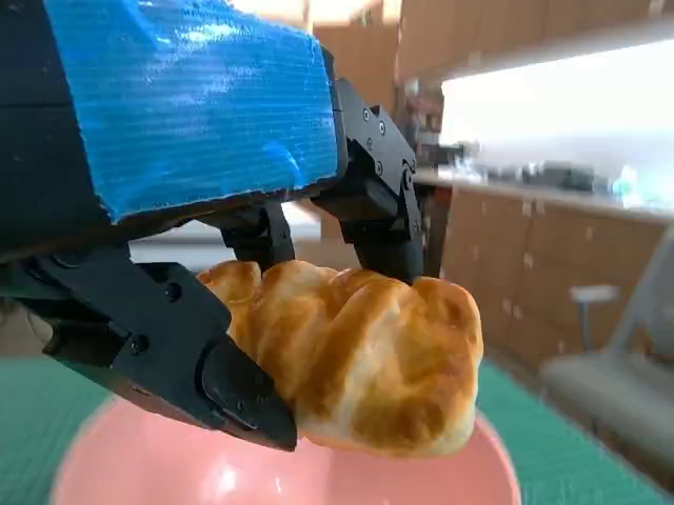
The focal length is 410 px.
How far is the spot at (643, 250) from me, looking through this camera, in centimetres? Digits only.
151.0

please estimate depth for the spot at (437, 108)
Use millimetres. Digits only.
3266

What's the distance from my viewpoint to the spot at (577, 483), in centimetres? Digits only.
31.2

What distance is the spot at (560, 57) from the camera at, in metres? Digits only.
1.976

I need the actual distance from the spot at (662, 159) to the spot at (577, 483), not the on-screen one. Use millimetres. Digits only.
1968

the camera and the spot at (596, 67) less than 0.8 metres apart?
No

